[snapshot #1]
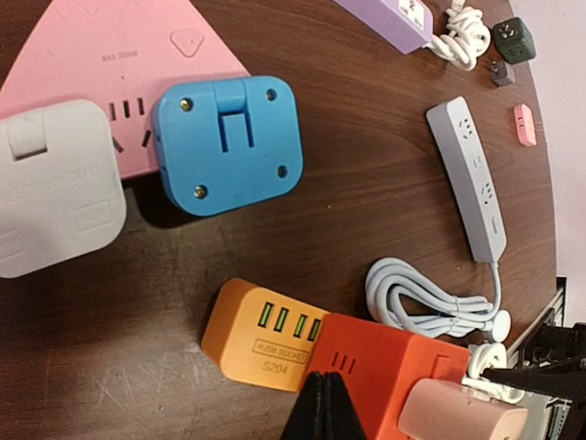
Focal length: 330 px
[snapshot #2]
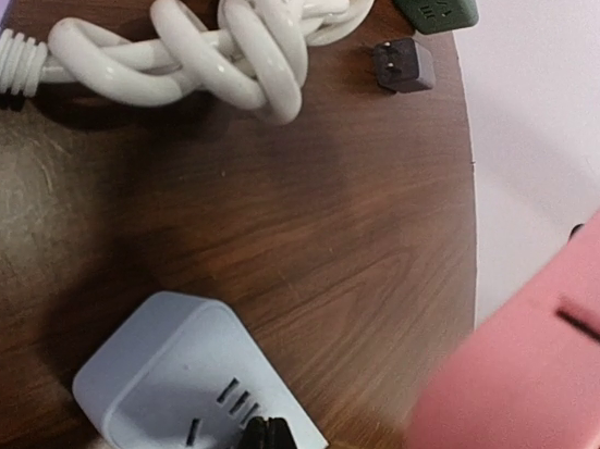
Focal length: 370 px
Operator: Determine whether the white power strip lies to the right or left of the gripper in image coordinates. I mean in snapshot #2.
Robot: left
